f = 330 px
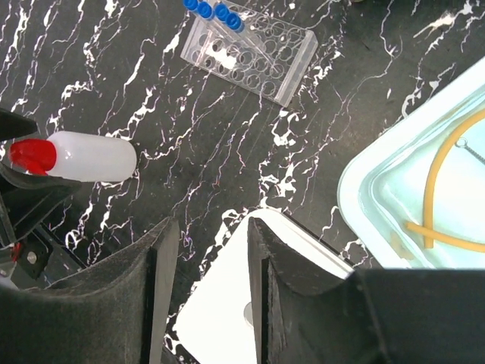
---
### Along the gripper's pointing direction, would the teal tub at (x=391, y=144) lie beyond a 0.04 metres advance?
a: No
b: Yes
b

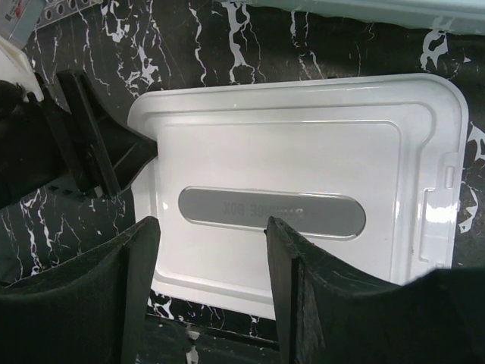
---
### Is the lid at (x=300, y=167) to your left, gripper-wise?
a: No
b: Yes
a

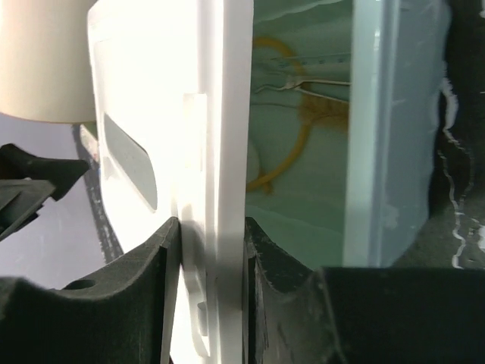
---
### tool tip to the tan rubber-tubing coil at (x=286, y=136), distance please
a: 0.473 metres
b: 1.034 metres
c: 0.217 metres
c

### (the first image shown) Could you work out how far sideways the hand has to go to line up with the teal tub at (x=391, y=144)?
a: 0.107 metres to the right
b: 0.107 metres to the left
a

